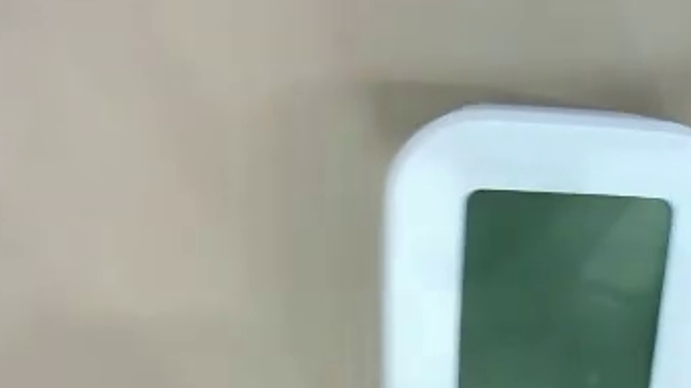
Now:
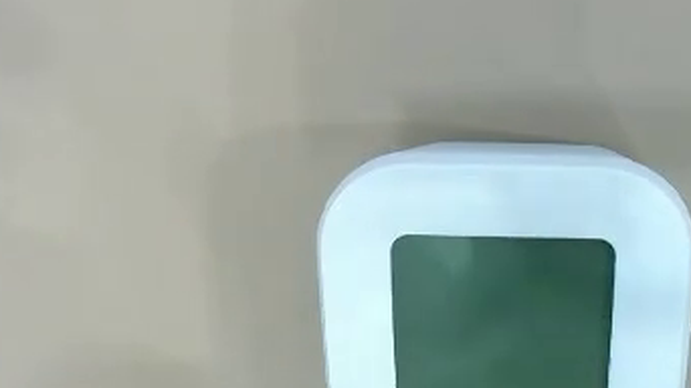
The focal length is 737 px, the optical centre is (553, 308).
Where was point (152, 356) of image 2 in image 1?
[170, 311]
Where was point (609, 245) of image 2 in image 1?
[668, 205]
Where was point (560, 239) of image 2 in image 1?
[624, 199]
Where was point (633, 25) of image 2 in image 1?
[674, 0]
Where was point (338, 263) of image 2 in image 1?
[406, 215]
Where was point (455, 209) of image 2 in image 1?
[526, 166]
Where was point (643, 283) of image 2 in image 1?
out of view
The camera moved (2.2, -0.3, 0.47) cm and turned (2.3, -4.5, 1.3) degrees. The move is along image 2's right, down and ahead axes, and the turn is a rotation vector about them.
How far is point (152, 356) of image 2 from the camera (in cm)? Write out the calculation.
Match in image 1: (170, 311)
Lens distortion: too large to triangulate
Estimated depth ≈ 18.1 cm
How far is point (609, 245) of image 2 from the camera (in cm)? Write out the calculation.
Match in image 1: (668, 205)
Lens distortion: small
Without the rotation = (668, 205) rotated by (-2.3, 4.5, -1.3) degrees = (725, 230)
Parallax in x = 725 - 609 = 116 px
Pixels from centre = 725 - 553 = 172 px
Depth = (focal length · move right - pixels from centre · move ahead) / parallax = (737 · 2.2 - 172 · 0.47) / 116 = (1621.4 - 80.84) / 116 = 1540.56 / 116 = 13.3 cm
